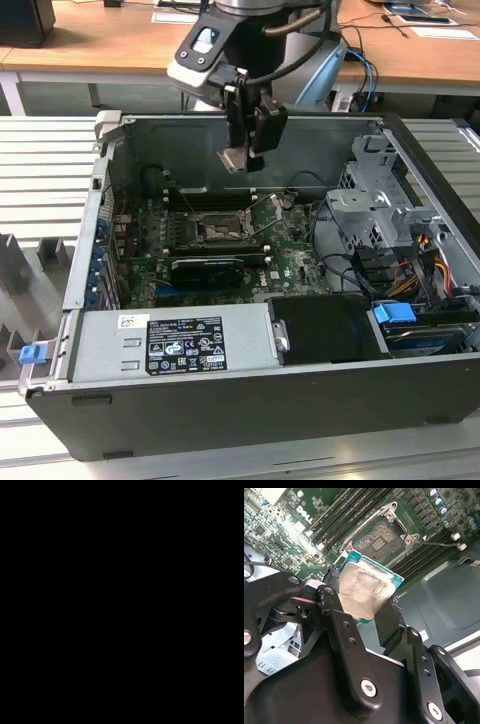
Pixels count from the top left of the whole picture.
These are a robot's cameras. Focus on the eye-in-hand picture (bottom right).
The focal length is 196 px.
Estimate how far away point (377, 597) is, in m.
0.148
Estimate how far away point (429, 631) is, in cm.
24.2
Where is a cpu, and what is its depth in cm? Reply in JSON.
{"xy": [364, 591], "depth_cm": 14.5}
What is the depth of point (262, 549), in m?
0.295
